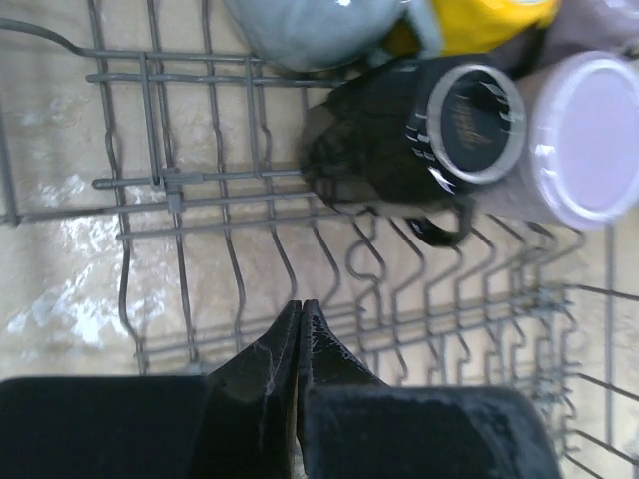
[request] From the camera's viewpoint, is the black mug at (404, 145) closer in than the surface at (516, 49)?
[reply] yes
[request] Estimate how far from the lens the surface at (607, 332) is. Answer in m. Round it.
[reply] ~0.38 meters
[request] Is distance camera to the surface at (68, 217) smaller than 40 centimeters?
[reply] yes
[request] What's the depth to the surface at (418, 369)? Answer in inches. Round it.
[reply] ~12 inches
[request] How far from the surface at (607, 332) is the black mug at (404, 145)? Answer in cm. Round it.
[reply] ~36 centimeters
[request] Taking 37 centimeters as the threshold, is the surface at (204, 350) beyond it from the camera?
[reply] no
